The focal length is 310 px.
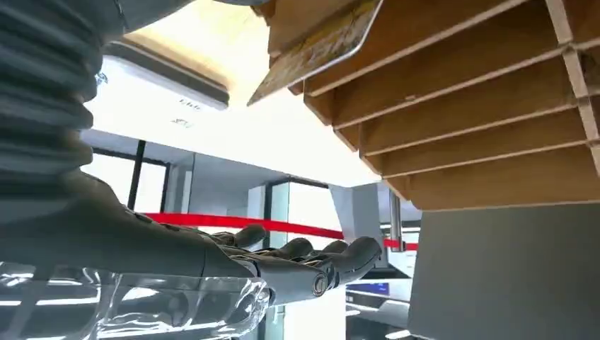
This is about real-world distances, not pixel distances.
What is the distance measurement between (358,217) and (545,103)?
1457 mm

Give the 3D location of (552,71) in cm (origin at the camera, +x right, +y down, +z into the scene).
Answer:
(10.5, -4.2, 12.7)

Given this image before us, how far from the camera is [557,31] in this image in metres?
0.100

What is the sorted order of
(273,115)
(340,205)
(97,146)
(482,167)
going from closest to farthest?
(482,167) < (273,115) < (340,205) < (97,146)

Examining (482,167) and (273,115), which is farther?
(273,115)

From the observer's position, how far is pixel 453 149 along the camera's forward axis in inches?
6.77

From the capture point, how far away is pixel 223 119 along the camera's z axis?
1.354ft

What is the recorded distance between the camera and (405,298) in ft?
24.296

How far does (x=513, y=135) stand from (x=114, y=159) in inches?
134.33

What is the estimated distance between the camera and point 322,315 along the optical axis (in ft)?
12.123

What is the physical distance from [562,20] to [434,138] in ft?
0.231

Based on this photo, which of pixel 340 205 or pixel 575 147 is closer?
pixel 575 147

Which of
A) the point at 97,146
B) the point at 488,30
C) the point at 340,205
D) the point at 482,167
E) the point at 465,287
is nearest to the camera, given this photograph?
the point at 488,30

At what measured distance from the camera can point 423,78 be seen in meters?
0.140

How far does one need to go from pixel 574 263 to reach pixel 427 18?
0.718 feet

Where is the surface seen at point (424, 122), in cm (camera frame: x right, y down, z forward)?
(6.7, -2.7, 16.3)

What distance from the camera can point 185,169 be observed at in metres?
3.283

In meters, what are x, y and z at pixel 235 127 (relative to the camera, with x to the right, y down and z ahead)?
(-0.093, -0.065, 0.441)

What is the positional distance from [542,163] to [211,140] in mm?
430

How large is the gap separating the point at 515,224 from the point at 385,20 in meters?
0.216

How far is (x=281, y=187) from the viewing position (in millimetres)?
3894

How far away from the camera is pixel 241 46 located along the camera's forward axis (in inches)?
10.65

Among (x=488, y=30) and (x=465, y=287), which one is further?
(x=465, y=287)
